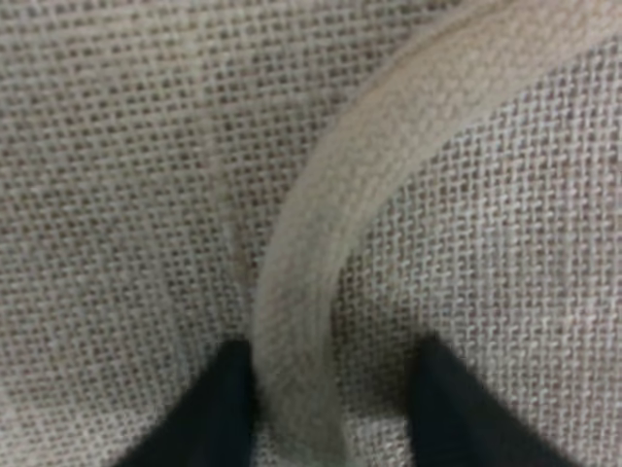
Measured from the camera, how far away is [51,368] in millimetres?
115

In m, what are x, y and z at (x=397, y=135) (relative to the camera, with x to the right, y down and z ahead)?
(0.014, -0.016, 0.098)

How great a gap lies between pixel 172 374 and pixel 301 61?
64 mm

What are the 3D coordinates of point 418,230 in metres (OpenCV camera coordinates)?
(0.020, 0.000, 0.108)

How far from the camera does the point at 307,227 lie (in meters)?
0.101

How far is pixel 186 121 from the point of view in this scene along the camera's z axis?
0.331 ft

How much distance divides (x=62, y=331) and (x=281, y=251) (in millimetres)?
46

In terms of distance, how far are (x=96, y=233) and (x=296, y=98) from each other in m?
0.043

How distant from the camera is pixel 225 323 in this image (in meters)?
0.113

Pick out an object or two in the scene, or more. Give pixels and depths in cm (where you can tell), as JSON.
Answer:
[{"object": "handle", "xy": [321, 253]}, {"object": "coarse weave", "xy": [127, 165], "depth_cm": 10.3}]

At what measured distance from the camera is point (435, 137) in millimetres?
99

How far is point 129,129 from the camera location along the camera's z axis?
10.1cm

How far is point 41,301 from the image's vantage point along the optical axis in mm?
111

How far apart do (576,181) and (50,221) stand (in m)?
0.094

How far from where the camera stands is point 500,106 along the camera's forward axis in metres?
0.102
